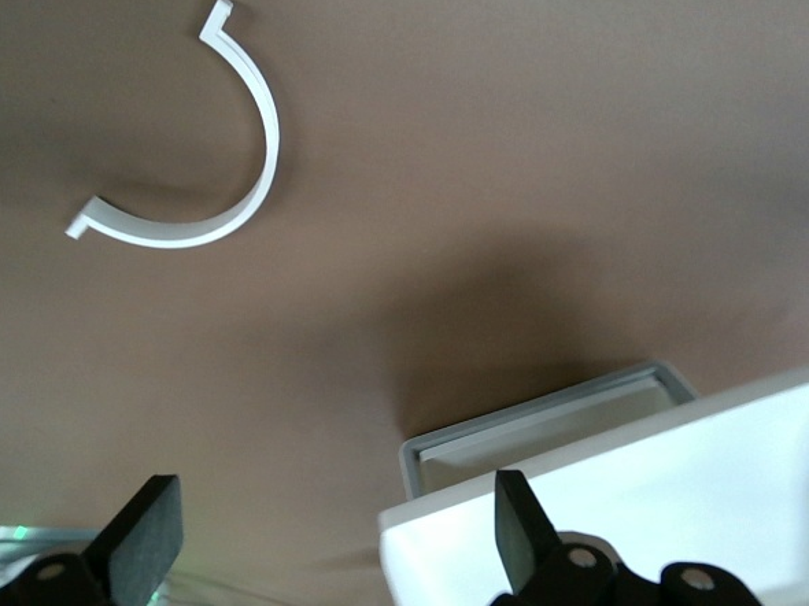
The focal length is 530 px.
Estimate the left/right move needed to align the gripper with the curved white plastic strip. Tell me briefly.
About 7.2 inches left, I think.

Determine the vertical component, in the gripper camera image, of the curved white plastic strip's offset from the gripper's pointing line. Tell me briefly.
3.6 inches up relative to the gripper axis.

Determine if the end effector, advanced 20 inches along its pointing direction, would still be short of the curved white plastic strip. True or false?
False.

